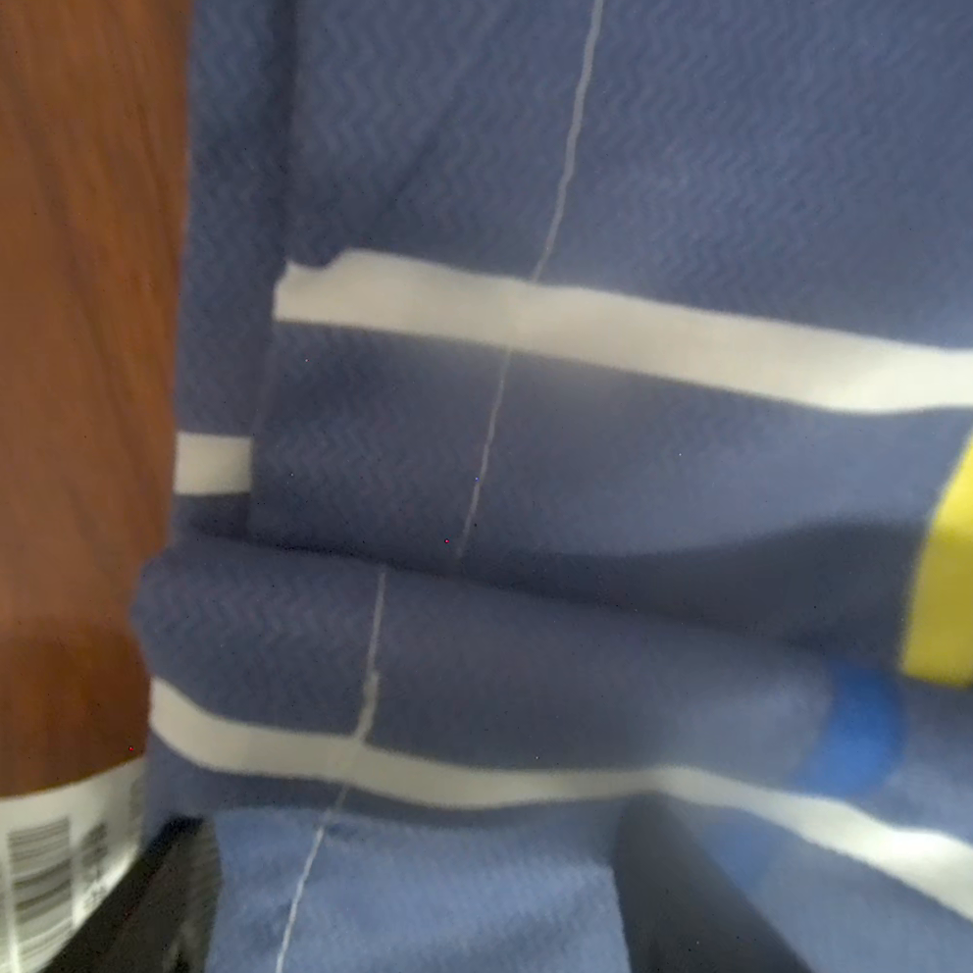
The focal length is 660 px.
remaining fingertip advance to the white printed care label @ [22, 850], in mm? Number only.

8

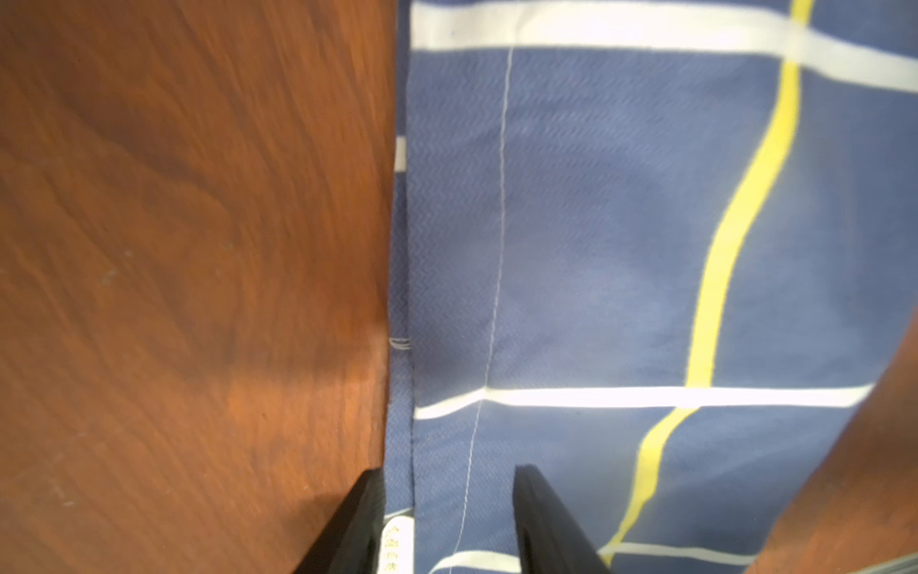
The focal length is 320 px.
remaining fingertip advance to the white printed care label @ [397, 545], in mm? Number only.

24

